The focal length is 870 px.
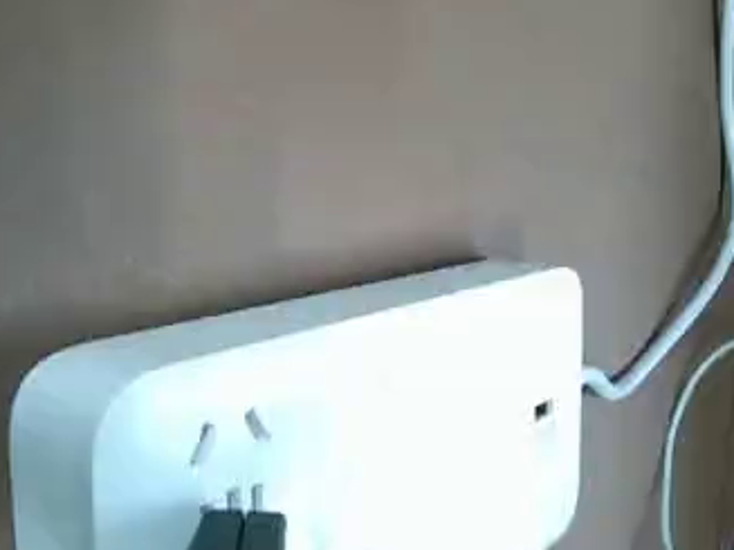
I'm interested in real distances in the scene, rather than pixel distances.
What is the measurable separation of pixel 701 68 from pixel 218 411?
1.221ft

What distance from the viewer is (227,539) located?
13.7 cm

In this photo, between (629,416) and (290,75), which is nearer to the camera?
(290,75)

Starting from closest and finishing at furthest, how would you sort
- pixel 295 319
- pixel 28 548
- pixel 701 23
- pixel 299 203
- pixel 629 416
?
pixel 28 548 → pixel 295 319 → pixel 299 203 → pixel 629 416 → pixel 701 23

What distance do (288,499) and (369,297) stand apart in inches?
2.30

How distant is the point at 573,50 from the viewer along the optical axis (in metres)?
0.33

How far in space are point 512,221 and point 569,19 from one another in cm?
8.3

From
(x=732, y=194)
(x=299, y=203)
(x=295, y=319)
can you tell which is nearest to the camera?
(x=295, y=319)

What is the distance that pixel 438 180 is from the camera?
26.1cm

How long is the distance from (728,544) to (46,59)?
0.54 metres

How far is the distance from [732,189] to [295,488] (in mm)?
390

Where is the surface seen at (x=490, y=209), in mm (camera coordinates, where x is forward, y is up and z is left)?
(288, 21, -39)

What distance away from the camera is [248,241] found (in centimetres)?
19.8

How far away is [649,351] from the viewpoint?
0.41 m

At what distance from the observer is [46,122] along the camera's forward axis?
15.3 centimetres

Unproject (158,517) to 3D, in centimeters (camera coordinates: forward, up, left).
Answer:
(14.8, -4.2, 3.6)

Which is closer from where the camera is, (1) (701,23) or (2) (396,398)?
(2) (396,398)

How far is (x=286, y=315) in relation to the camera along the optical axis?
192 millimetres

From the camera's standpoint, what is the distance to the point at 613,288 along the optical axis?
379 millimetres

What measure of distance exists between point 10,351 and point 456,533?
0.415 feet

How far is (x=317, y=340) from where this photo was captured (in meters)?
0.18

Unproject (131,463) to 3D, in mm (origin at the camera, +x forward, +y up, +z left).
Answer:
(143, -32, 40)

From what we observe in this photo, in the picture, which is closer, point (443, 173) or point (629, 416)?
point (443, 173)
